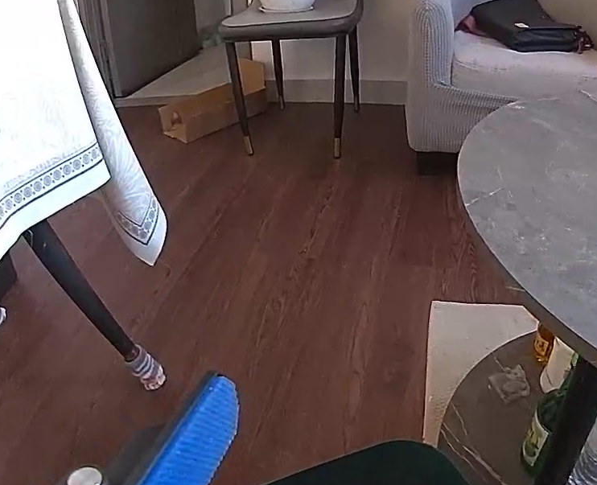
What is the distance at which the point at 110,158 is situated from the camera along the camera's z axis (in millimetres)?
602

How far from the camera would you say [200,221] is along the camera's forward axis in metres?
1.314

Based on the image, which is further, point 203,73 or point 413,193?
point 203,73

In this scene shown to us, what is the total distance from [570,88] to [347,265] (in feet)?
2.312

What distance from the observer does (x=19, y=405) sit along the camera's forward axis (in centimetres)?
86.1

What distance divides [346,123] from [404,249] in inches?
30.14

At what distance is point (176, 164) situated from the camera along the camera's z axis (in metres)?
1.618

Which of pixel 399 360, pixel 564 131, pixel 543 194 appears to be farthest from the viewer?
pixel 399 360

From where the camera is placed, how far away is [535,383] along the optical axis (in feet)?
2.003

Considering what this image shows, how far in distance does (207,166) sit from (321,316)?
2.596 feet

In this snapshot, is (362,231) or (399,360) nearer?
(399,360)

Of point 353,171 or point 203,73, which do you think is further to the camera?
point 203,73

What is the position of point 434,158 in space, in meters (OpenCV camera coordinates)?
(0.410, -0.259, 1.449)

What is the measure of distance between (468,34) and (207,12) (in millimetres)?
1979

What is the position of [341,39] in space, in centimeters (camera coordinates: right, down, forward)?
(10.2, -57.9, 132.9)

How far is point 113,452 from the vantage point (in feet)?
2.507

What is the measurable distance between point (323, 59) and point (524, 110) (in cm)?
151.9

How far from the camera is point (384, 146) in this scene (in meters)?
1.548

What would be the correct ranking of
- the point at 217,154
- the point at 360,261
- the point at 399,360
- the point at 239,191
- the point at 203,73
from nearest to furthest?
the point at 399,360
the point at 360,261
the point at 239,191
the point at 217,154
the point at 203,73

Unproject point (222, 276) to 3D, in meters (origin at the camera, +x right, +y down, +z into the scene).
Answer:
(-0.174, 0.075, 1.115)

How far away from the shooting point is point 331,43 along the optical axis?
1.787 meters

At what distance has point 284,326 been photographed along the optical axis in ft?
3.157

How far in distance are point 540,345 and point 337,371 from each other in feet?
1.197
